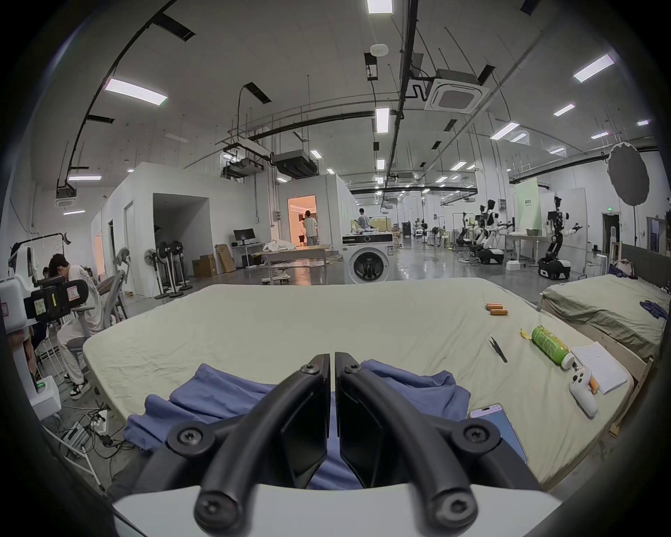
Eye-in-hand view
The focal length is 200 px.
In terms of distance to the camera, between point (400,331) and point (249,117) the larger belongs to point (249,117).
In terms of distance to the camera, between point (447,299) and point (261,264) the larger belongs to point (261,264).
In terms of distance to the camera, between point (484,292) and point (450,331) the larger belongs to point (484,292).
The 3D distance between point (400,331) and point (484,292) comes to 58.0 cm.
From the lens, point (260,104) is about 461.2 cm away.
